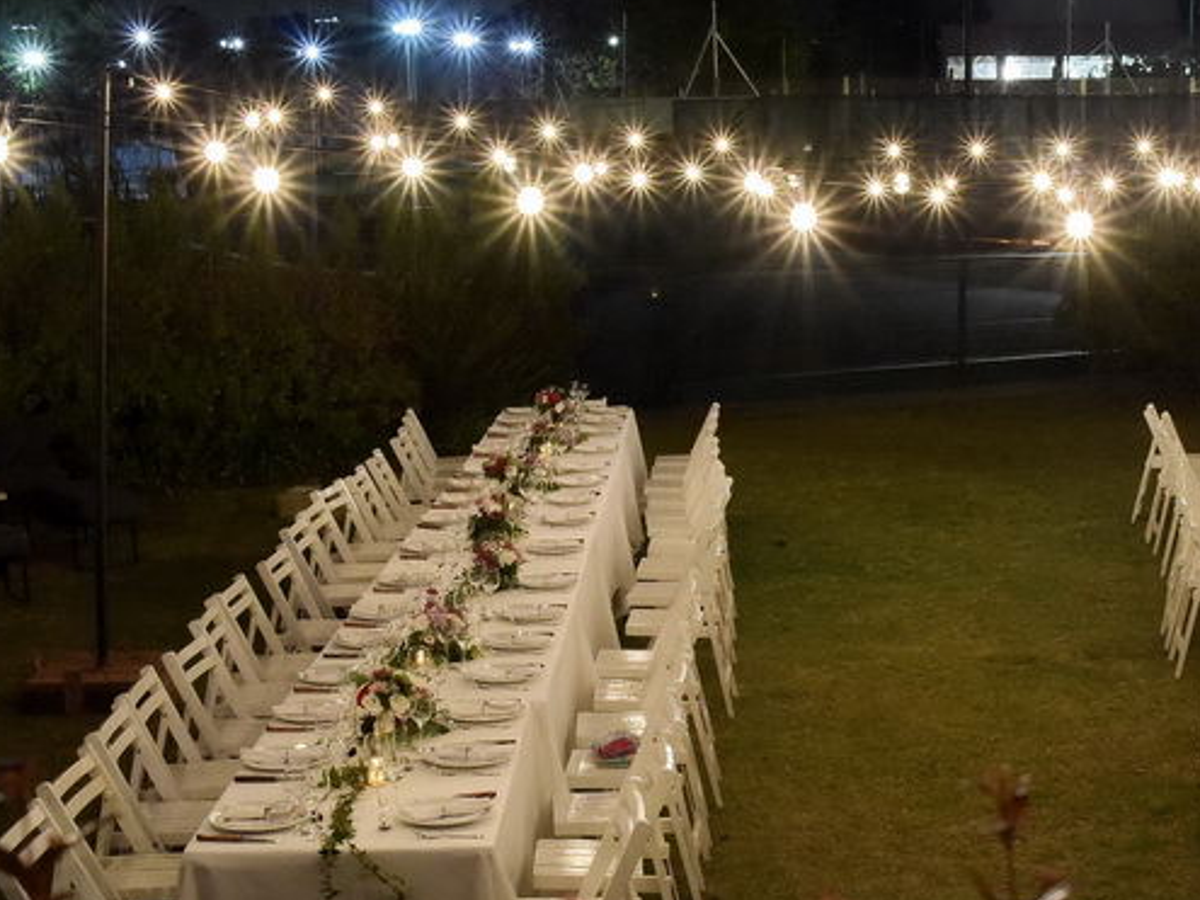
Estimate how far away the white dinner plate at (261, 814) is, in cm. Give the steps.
Edge pixels: (208, 817), (304, 816)
True span ≈ 29.0 cm
Span in pixels = √((304 - 208)² + (817 - 816)²) = 96 px
Focal length ≈ 2280 px
Depth = focal length · true span / span in pixels = 2280 · 29.0 / 96 = 688.8 cm
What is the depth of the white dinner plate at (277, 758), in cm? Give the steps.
Edge pixels: (238, 760), (325, 760)
True span ≈ 28.7 cm
Span in pixels = 325 - 238 = 87 px
Depth = focal length · true span / span in pixels = 2280 · 28.7 / 87 = 752.1 cm
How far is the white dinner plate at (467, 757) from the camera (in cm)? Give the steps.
Edge pixels: (419, 759), (511, 755)
True span ≈ 30.2 cm
Span in pixels = √((511 - 419)² + (759 - 755)²) = 92 px
Depth = focal length · true span / span in pixels = 2280 · 30.2 / 92 = 748.4 cm
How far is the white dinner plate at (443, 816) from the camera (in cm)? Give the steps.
Edge pixels: (395, 817), (491, 810)
True span ≈ 28.9 cm
Span in pixels = √((491 - 395)² + (817 - 810)²) = 96 px
Depth = focal length · true span / span in pixels = 2280 · 28.9 / 96 = 686.4 cm
